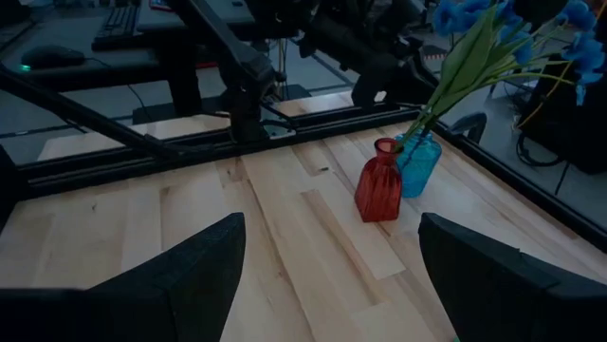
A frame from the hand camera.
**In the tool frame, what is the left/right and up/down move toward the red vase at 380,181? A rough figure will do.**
8 cm right / 10 cm down

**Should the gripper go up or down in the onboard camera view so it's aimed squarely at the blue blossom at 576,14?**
Up

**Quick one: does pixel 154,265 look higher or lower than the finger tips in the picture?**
Lower

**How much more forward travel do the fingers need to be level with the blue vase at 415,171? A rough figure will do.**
Approx. 31 cm

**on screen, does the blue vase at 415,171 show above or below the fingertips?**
Above

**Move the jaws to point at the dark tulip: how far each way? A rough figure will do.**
17 cm right / 9 cm up

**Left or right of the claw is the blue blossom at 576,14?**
Right

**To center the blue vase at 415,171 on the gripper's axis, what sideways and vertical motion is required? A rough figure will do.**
14 cm right / 10 cm down

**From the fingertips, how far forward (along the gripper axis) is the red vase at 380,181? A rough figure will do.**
Approx. 27 cm

